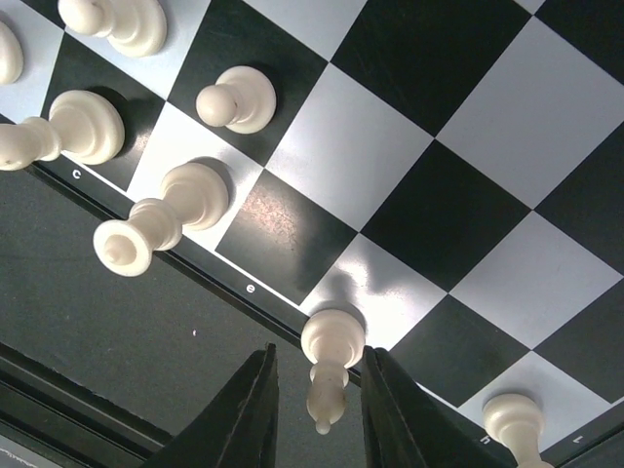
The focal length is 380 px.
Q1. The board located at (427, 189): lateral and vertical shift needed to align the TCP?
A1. Shift it 0.028 m right and 0.039 m up.

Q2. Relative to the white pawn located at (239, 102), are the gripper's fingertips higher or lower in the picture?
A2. The gripper's fingertips are lower in the picture.

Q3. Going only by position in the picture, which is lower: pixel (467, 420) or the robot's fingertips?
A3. Pixel (467, 420) is lower in the picture.

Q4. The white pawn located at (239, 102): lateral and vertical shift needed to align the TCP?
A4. Shift it 0.018 m left and 0.062 m up.

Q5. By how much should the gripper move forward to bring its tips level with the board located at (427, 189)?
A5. About 0.023 m, forward only.

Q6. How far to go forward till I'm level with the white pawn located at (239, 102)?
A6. Looks like 0.013 m.

